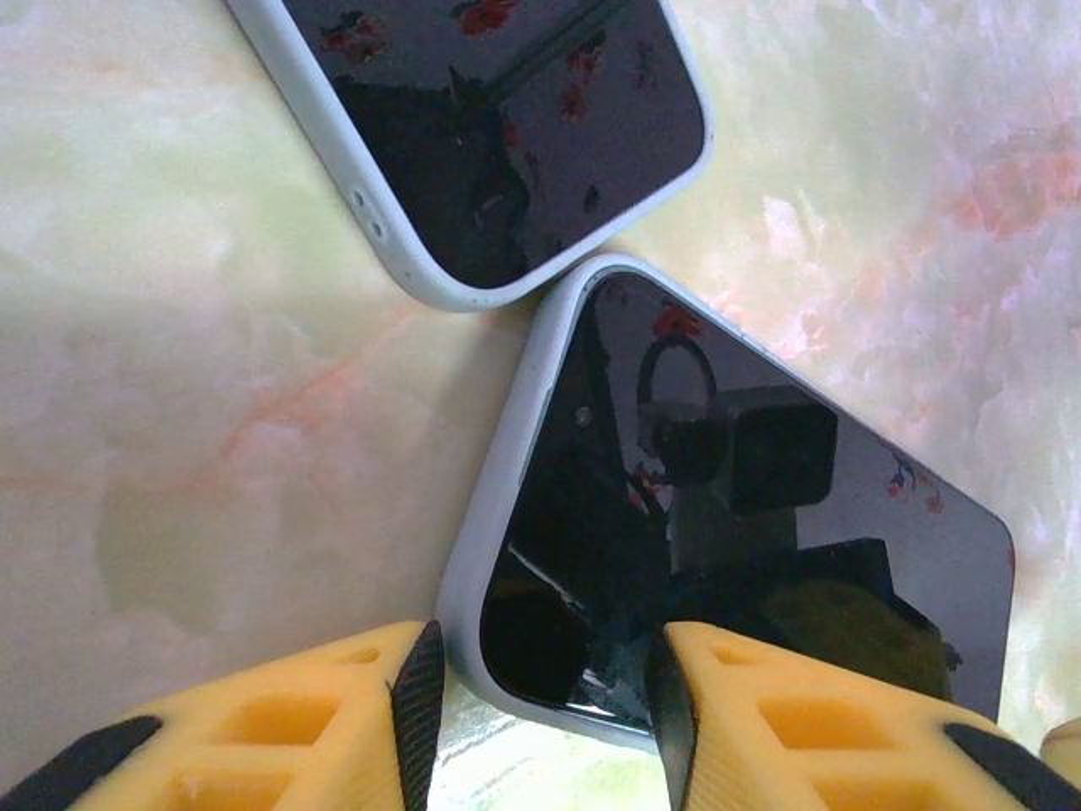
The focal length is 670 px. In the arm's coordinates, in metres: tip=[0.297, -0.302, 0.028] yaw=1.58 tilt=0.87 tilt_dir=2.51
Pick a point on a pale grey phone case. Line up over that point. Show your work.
Pale grey phone case: pixel (509, 489)
Going straight down, the gripper lands at: (542, 611)
Gap right in the image ~ -0.006 m
Gap up in the image ~ 0.018 m
Image right, in the arm's axes = (cos(yaw), sin(yaw)) = (cos(1.58), sin(1.58)) = (-0.009, 1.000)
Image up, in the arm's axes = (-sin(yaw), cos(yaw)) = (-1.000, -0.009)
Move = gap right * image right + gap up * image up = -0.006 * (-0.009, 1.000) + 0.018 * (-1.000, -0.009) = (-0.018, -0.006) m
New position = tip + move = (0.297, -0.302) + (-0.018, -0.006) = (0.279, -0.308) m
Length of the move = sqrt((-0.018)**2 + (-0.006)**2) = 0.019 m
Already lined up (within 0.02 m)? 0.019 < 0.02, so yes
